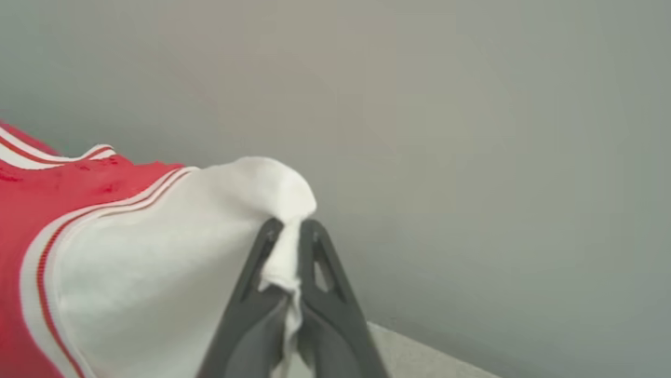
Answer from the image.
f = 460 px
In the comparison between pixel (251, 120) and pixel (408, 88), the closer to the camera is pixel (408, 88).
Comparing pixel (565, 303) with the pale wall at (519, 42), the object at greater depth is pixel (565, 303).
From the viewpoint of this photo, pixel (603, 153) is 38 centimeters away.
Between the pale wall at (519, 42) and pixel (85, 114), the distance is 48 centimeters.
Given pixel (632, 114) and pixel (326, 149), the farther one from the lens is pixel (326, 149).
